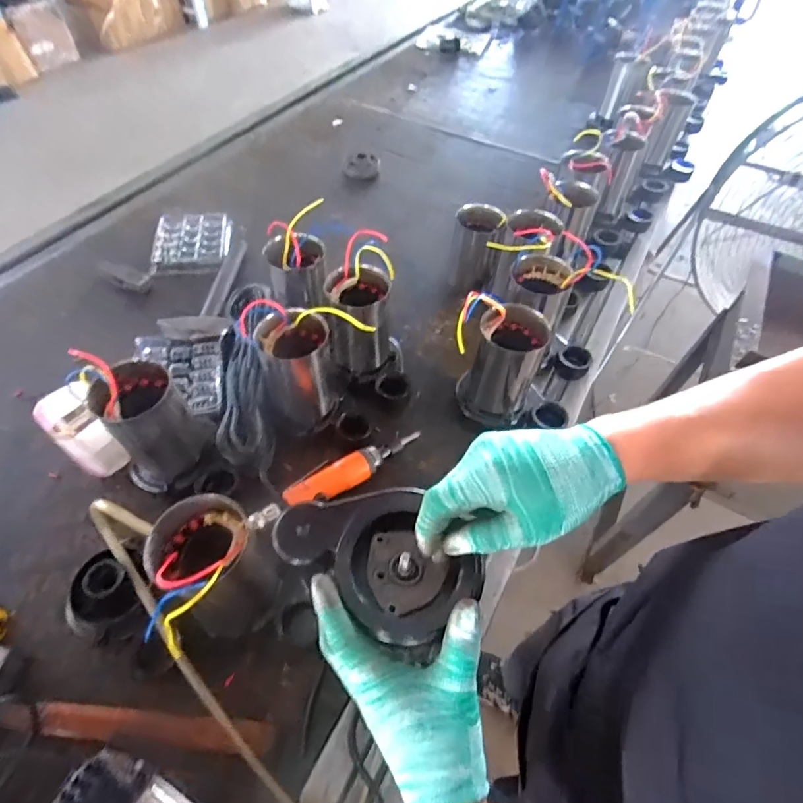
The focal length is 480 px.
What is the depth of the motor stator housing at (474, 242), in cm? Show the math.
Edge pixels: (477, 202), (463, 295)
Real span ≈ 17.8 cm
Span in the image = √((477 − 463)² + (295 − 202)²) = 94 px
Distance from the camera = focal length × real span / span in the image = 480 × 17.8 / 94 = 90.9 cm
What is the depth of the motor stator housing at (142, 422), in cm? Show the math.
Edge pixels: (112, 366), (194, 470)
Real span ≈ 17.0 cm
Span in the image = √((194 − 112)² + (470 − 366)²) = 132 px
Distance from the camera = focal length × real span / span in the image = 480 × 17.0 / 132 = 61.8 cm
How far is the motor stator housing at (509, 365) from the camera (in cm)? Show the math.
Edge pixels: (525, 305), (478, 423)
Real span ≈ 18.7 cm
Span in the image = √((525 − 478)² + (423 − 305)²) = 127 px
Distance from the camera = focal length × real span / span in the image = 480 × 18.7 / 127 = 70.7 cm
